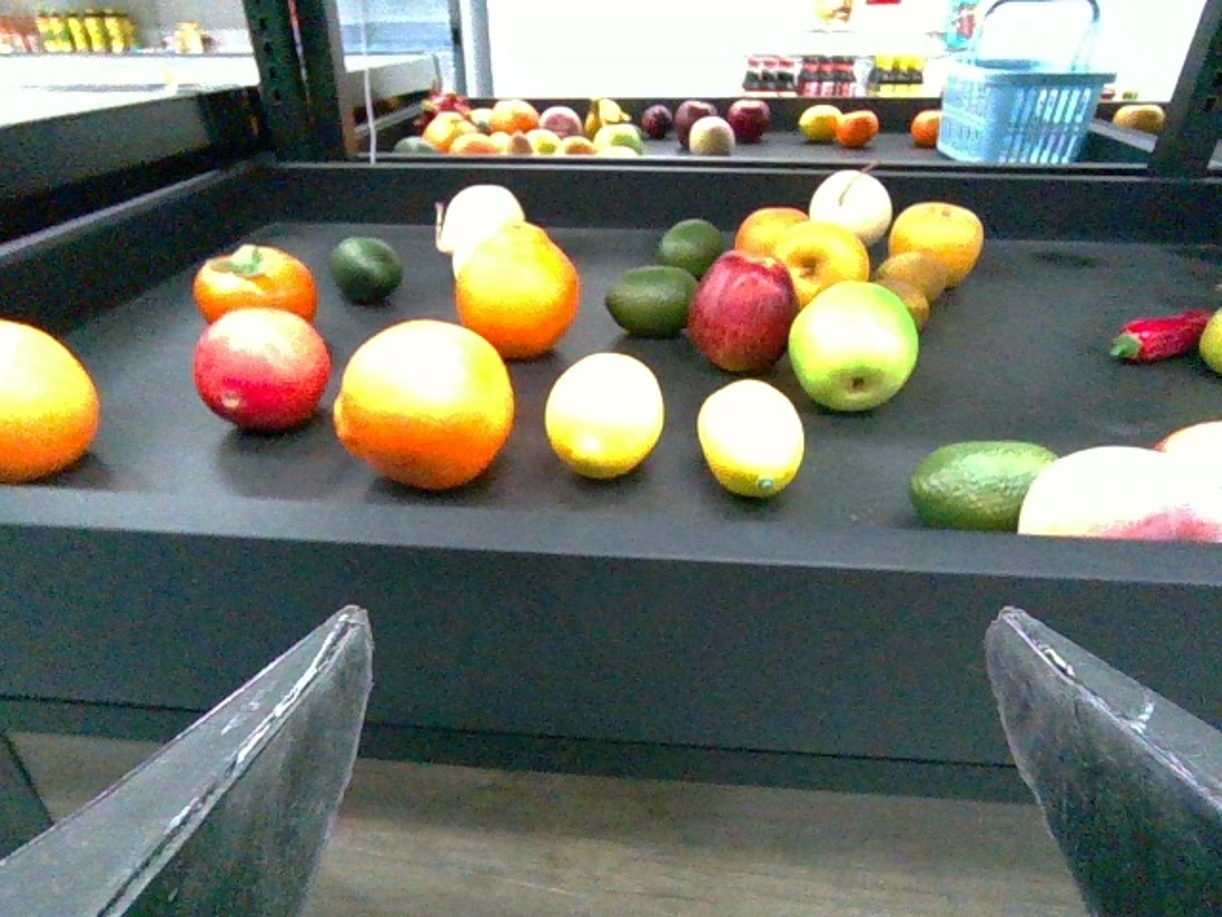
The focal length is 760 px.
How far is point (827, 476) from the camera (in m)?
0.448
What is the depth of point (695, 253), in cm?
74.1
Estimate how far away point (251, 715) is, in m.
0.076
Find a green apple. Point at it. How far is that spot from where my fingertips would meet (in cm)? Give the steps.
Where the fingertips would meet: pixel (670, 638), depth ≈ 10.0 cm
Green apple: pixel (850, 342), depth ≈ 49.5 cm
Ahead = object depth - fingertip depth = 49.5 - 10.0 = 39.5 cm
Right of the fingertips ≈ 14.8 cm
Down from the fingertips ≈ -10.4 cm
Total distance = √(ahead² + right² + down²) = √(39.5² + 14.8² + (-10.4)²) = 43.4 cm
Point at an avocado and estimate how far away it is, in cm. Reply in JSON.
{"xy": [980, 484], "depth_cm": 37.2}
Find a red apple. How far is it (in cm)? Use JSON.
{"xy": [741, 310], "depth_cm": 54.2}
